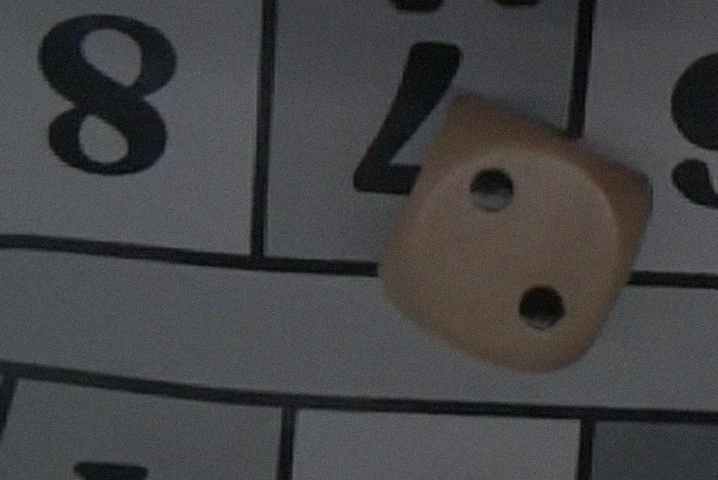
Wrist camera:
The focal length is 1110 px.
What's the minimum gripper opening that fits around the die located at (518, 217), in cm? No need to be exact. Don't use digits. three centimetres
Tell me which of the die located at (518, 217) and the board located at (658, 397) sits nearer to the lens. the die
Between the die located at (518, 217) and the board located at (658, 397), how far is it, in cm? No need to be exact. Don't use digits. five centimetres
